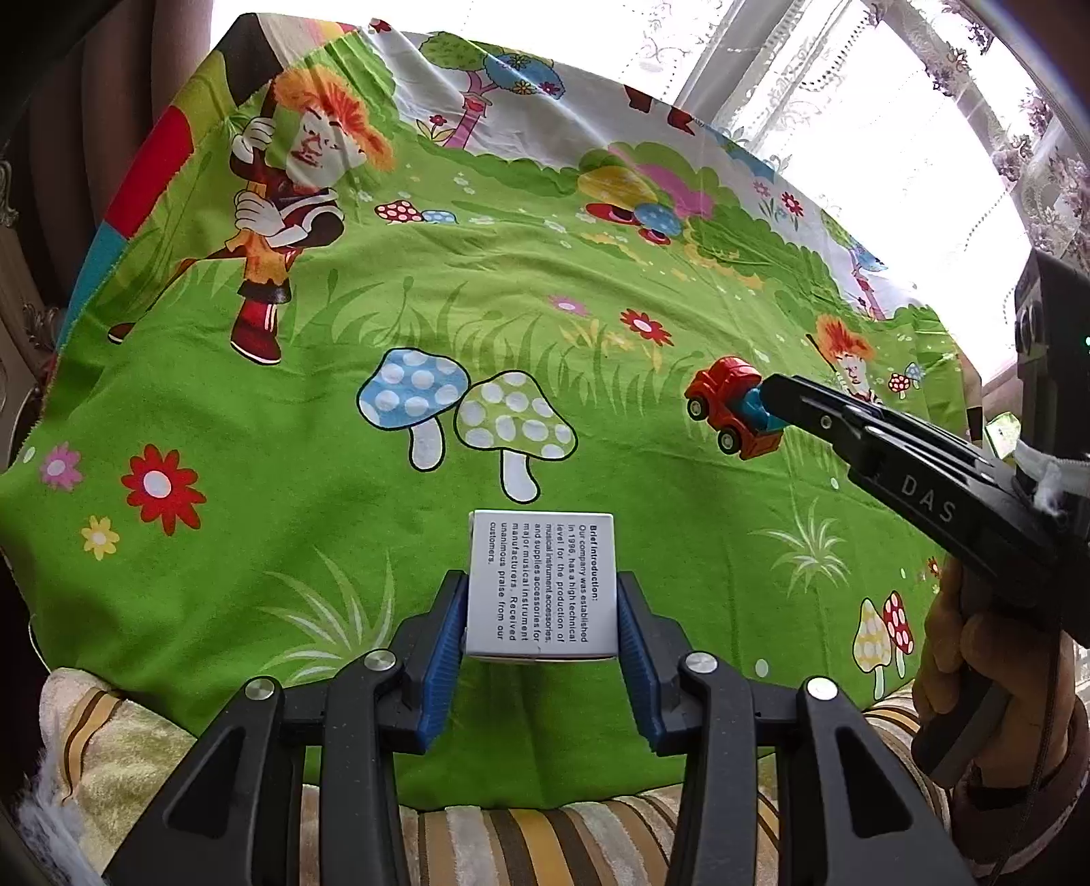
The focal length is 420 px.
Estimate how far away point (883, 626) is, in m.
0.22
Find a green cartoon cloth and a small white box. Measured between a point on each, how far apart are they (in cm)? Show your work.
Green cartoon cloth: at (383, 241), depth ≈ 21.8 cm
Small white box: at (543, 570), depth ≈ 10.8 cm
Gap in the image plane ≈ 19.2 cm
Depth gap = 21.8 - 10.8 = 11.0 cm
Total distance = sqrt(gap in the image plane^2 + depth gap^2) = sqrt(19.2^2 + 11.0^2) = 22.1 cm
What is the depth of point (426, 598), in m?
0.14
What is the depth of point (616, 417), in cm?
21.7
